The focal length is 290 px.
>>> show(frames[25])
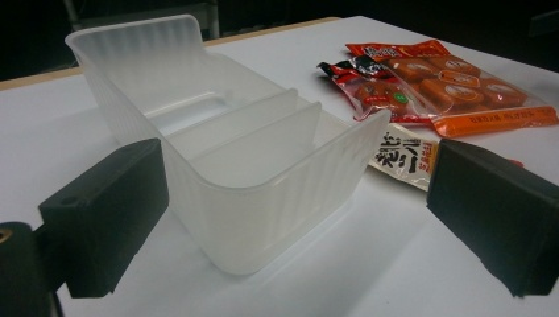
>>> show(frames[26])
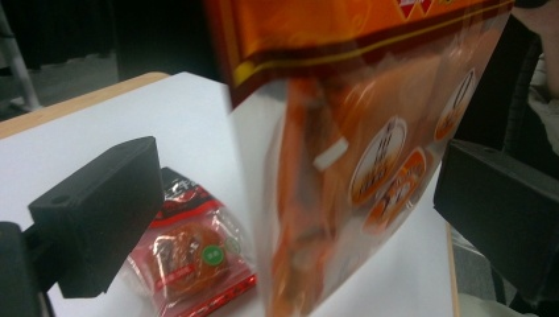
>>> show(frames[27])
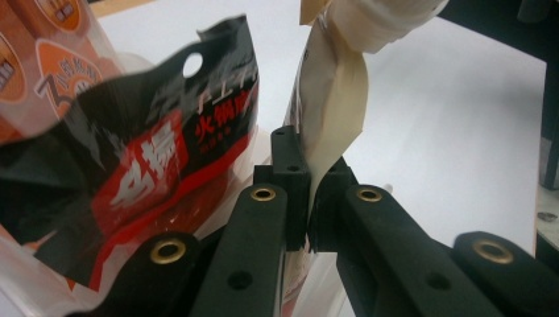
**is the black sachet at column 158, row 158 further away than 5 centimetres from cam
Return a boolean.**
True

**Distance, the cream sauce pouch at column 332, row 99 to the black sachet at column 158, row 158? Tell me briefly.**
Roughly 6.0 centimetres in a straight line.

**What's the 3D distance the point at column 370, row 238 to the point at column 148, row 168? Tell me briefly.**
Straight line: 6.9 centimetres.

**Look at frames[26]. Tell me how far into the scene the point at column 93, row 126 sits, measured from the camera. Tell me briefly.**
Roughly 38.1 centimetres from the viewpoint.

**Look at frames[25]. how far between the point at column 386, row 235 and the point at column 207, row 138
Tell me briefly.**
~15.1 centimetres

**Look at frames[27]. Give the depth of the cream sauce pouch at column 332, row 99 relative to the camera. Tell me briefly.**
Approximately 8.3 centimetres.

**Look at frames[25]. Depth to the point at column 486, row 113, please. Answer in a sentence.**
I'd estimate 32.9 centimetres.

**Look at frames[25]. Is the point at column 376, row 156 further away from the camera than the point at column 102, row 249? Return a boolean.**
True

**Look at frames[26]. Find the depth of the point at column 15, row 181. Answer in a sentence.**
It's roughly 28.5 centimetres from the lens.

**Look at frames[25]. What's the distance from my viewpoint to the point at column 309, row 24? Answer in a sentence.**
That's 66.5 centimetres.

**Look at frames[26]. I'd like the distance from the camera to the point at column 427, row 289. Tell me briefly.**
Approximately 25.8 centimetres.

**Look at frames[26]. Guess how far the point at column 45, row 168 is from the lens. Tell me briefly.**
Roughly 30.6 centimetres.

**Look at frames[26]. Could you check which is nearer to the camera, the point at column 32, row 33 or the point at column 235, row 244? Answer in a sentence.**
Pretty sure it's the point at column 235, row 244.

